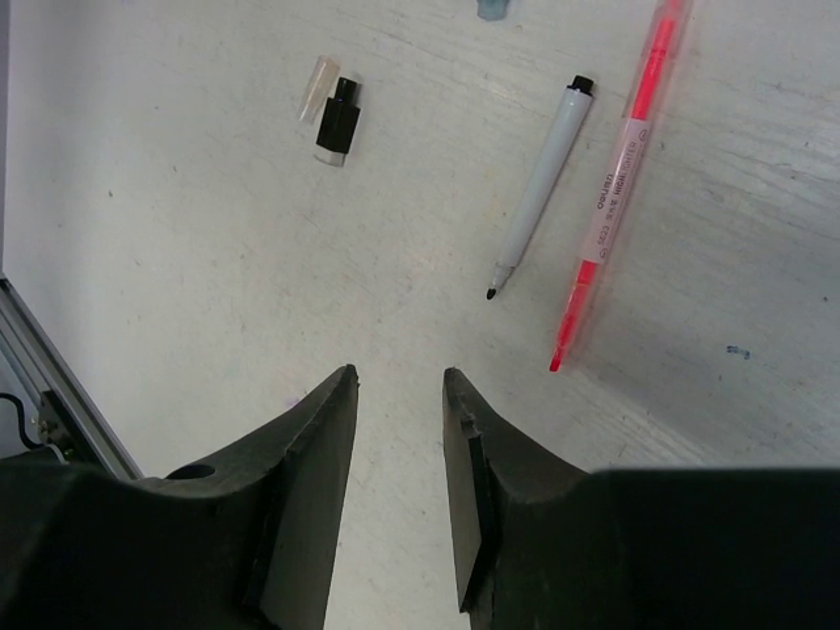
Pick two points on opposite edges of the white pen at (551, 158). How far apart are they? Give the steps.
Physical size ≈ 8.3 cm
Edge pixels: (499, 290), (585, 77)
Apparent size = √((585 - 499)² + (290 - 77)²) = 230 px
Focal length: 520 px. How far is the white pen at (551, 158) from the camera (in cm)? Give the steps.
Distance from the camera = focal length · physical size / apparent size = 520 · 8.3 / 230 = 18.8 cm
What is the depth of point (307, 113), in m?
0.27
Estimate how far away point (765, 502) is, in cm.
3.4
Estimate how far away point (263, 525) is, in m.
0.06
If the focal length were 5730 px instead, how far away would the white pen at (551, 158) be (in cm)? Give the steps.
Distance from the camera = focal length · physical size / apparent size = 5730 · 8.3 / 230 = 206.8 cm
